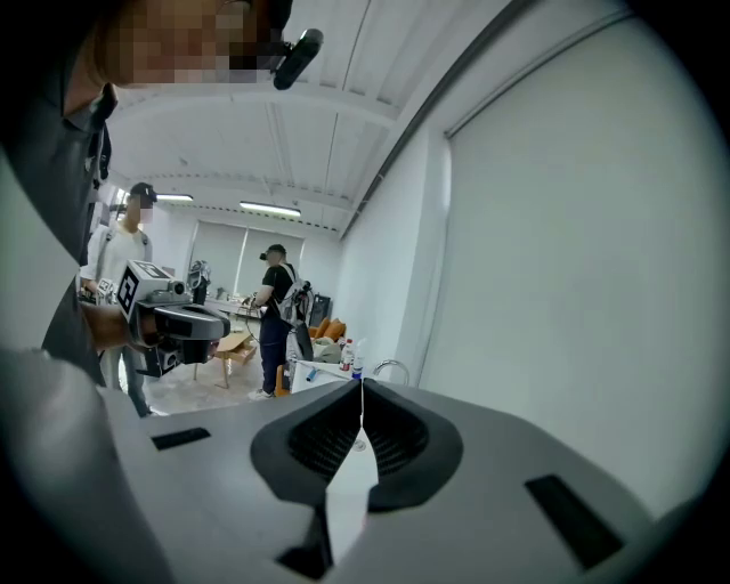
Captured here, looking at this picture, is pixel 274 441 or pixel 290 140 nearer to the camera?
pixel 274 441

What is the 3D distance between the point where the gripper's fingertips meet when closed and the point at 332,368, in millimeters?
991

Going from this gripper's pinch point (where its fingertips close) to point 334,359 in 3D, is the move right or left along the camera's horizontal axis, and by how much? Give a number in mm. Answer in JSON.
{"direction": "left", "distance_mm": 291}

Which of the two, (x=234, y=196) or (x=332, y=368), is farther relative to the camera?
(x=234, y=196)

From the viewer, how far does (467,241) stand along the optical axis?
78.4 centimetres

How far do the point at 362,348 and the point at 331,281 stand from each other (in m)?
3.223

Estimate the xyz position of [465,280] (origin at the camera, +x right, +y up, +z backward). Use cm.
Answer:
(48.2, 5.3, -76.0)

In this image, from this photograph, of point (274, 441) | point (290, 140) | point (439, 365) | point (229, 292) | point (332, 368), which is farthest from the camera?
point (229, 292)

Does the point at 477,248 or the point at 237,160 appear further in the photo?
the point at 237,160

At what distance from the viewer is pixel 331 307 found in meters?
4.002

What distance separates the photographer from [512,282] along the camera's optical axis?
1.717 feet

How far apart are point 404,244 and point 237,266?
405.1 centimetres

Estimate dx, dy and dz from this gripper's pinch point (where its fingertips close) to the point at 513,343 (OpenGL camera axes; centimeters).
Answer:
(52.2, -13.1, -36.9)

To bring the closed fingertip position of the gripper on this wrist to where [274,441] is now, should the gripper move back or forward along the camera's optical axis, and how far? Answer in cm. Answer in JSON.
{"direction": "back", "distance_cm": 6.0}

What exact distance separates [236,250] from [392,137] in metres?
3.990

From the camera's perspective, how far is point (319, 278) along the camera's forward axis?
394.5 cm

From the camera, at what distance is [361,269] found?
82.77 inches

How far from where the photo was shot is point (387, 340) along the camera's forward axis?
1029 millimetres

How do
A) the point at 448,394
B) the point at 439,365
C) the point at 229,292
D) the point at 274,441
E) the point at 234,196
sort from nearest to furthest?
1. the point at 274,441
2. the point at 448,394
3. the point at 439,365
4. the point at 234,196
5. the point at 229,292

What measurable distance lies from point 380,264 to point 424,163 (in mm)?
825

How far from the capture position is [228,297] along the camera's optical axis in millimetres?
3464

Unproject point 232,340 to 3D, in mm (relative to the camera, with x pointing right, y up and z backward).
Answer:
(-1504, -557, -1617)

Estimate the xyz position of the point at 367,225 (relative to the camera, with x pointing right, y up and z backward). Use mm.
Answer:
(29, 878, -2209)

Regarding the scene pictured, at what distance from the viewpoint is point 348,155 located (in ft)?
5.746

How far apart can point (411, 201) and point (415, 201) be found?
73 millimetres

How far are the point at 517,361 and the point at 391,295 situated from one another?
30.37 inches

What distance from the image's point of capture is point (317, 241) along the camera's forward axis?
3.889m
